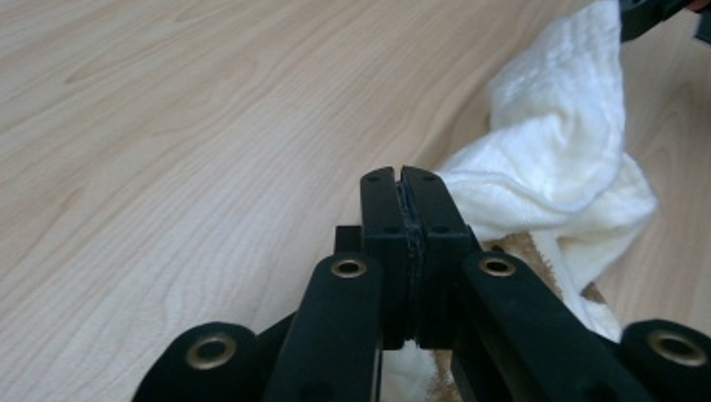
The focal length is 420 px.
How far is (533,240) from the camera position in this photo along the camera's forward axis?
0.554 feet

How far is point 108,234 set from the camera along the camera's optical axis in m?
0.191

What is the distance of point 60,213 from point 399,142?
6.72 inches

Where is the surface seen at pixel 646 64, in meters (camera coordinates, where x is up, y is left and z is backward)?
(0.102, -0.217, -0.303)

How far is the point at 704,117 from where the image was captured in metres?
0.278

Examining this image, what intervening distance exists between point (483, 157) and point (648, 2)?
0.403ft

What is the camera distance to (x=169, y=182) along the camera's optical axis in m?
0.208

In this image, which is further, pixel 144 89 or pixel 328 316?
pixel 144 89

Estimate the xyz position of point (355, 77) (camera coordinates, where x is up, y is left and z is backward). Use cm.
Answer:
(7.7, 0.0, -26.1)

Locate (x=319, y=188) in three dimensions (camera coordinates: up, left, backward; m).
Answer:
(0.006, 0.019, -0.215)

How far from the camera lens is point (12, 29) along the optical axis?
25.0 cm

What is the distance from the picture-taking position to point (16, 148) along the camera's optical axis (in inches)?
8.22

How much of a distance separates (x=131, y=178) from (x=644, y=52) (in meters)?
0.362

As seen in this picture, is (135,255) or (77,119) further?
(77,119)

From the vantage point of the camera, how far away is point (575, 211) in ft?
0.552

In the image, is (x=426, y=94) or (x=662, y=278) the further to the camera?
(x=426, y=94)

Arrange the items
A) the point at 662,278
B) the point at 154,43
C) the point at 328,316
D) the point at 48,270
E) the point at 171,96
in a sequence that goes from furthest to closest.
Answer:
the point at 154,43 > the point at 171,96 > the point at 662,278 > the point at 48,270 > the point at 328,316

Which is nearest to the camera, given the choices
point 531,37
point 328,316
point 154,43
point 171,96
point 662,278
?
point 328,316

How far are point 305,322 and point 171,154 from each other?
182 millimetres

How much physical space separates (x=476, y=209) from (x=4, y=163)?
0.221m

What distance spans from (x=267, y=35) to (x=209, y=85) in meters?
0.056

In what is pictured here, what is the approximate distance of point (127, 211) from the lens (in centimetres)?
19.8

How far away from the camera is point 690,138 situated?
0.870ft
